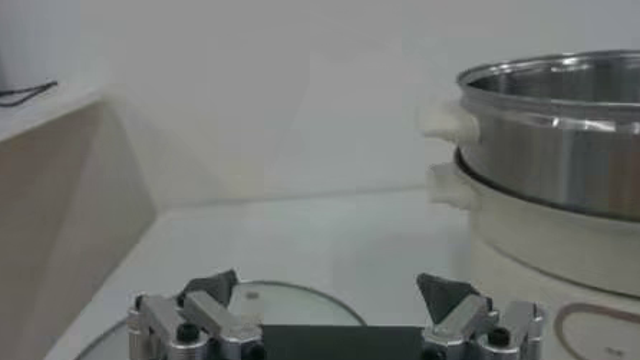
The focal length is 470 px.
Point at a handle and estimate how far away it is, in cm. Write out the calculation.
Position in the image: (445, 122)
Endpoints: (416, 122), (477, 122)
Apparent size = 477 - 416 = 61 px
True size: about 4.9 cm
Depth = focal length * true size / apparent size = 470 * 4.9 / 61 = 37.8 cm
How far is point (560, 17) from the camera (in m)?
0.67
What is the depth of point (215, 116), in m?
0.74
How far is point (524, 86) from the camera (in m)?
0.50
